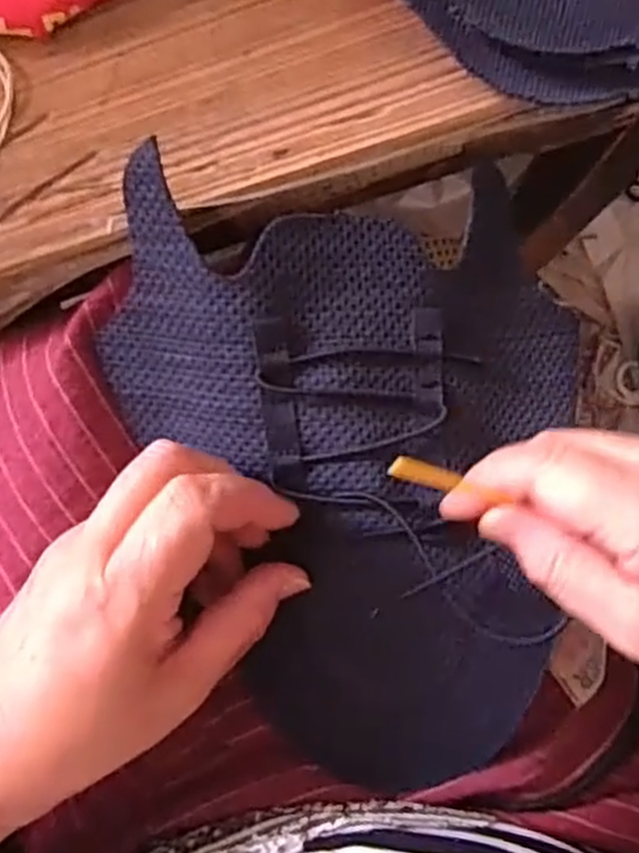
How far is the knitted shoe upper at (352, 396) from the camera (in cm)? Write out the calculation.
Edges: (344, 214), (348, 783)
Real size ≈ 22.4 cm
Size in the image = √((348 - 344)² + (783 - 214)²) = 569 px
Focal length ≈ 790 px
Distance = focal length · real size / size in the image = 790 · 22.4 / 569 = 31.1 cm
